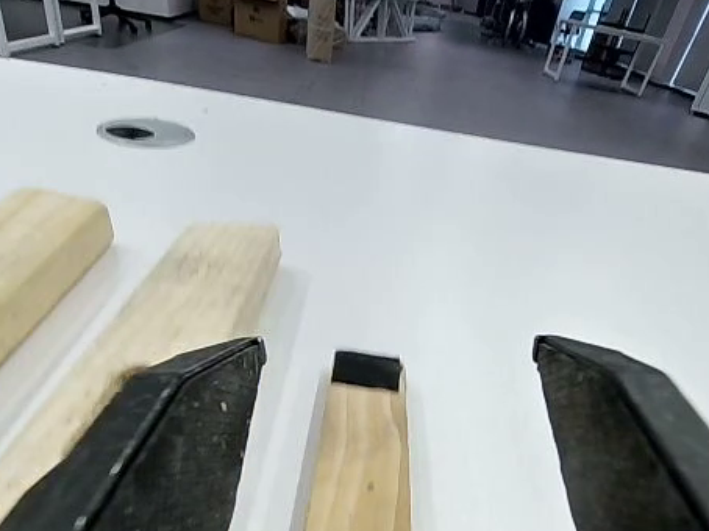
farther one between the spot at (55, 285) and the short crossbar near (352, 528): spot at (55, 285)
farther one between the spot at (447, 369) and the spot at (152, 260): spot at (152, 260)
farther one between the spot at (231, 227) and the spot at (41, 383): spot at (231, 227)
